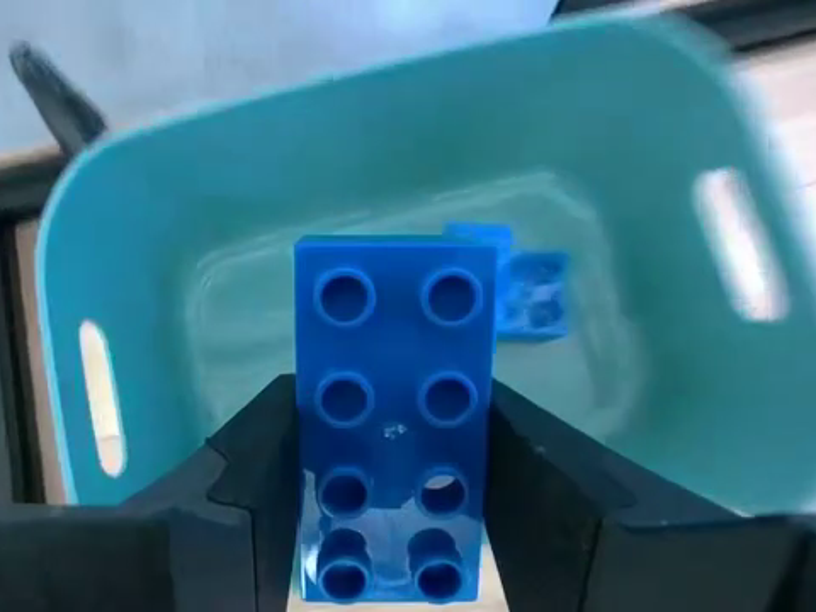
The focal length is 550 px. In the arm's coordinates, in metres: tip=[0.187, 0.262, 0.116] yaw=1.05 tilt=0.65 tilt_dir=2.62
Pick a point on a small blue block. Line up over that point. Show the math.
Small blue block: pixel (395, 294)
Where the gripper would land: (389, 408)
Gap right in the picture ≈ -0.001 m
Gap up in the picture ≈ 0.012 m
Picture right, in the arm's axes = (cos(yaw), sin(yaw)) = (cos(1.05), sin(1.05)) = (0.498, 0.867)
Picture up, in the arm's axes = (-sin(yaw), cos(yaw)) = (-0.867, 0.498)
Move = gap right × picture right + gap up × picture up = -0.001 × (0.498, 0.867) + 0.012 × (-0.867, 0.498) = (-0.011, 0.005) m
Goal = tip + move = (0.187, 0.262) + (-0.011, 0.005) = (0.176, 0.267) m
Distance to move = √((-0.011)² + 0.005²) = 0.012 m
Lined up before moving (within 0.02 m)? 0.012 < 0.02, so yes
